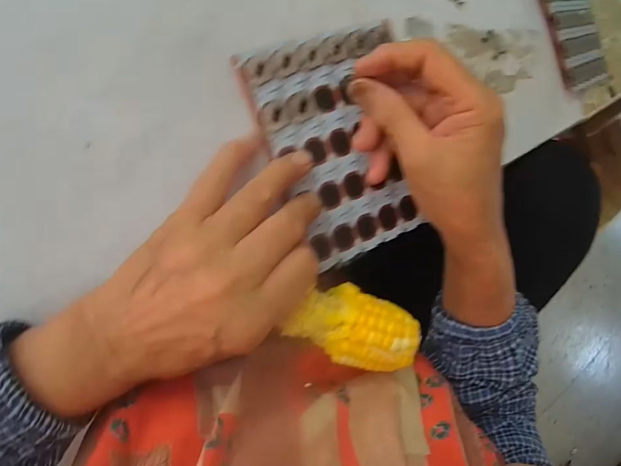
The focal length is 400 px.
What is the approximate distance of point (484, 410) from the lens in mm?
292

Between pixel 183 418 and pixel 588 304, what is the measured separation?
2135 millimetres

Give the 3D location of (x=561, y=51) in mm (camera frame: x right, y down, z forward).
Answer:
(262, -188, 322)

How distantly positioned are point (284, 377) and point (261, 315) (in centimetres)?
9.0

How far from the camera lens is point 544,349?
1601 mm

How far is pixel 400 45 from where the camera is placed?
208mm

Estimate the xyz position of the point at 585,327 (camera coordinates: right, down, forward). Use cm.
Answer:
(147.6, 46.5, 171.6)

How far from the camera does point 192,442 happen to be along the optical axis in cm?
19.7

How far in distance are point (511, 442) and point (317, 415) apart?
0.179m

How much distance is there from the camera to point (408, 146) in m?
0.220

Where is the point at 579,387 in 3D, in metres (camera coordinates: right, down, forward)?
(1.622, 0.865, 1.844)

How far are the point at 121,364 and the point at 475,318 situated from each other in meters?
0.234

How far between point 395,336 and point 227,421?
0.106 m

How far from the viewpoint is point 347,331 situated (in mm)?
213

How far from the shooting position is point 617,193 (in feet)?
3.352

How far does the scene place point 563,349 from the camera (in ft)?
5.471

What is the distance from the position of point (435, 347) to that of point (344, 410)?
4.69 inches

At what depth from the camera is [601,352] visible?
187.1 cm
